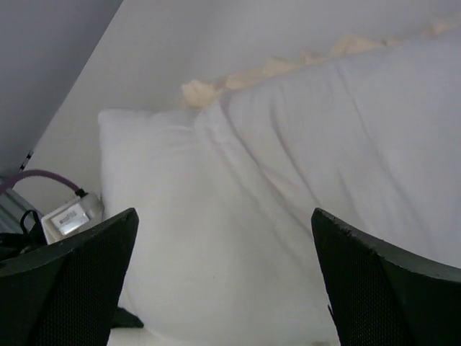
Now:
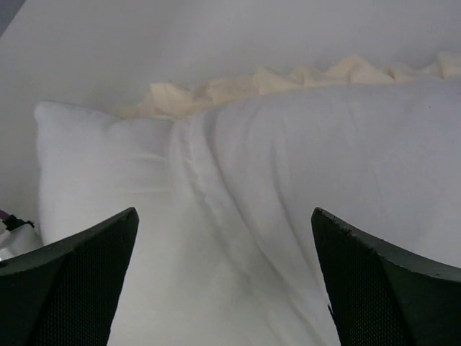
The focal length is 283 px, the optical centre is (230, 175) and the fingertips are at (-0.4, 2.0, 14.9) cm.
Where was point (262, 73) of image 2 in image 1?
[271, 62]
